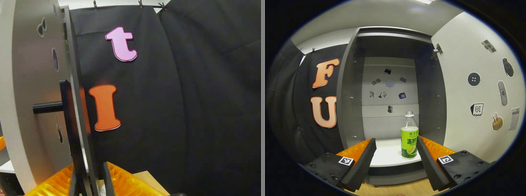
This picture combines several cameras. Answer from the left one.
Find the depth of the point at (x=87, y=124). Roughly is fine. approximately 375 mm
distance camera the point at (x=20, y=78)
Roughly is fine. approximately 79 mm
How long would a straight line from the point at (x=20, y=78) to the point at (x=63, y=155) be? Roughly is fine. approximately 124 mm
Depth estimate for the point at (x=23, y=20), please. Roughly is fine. approximately 84 mm
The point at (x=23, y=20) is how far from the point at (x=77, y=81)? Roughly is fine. approximately 260 mm
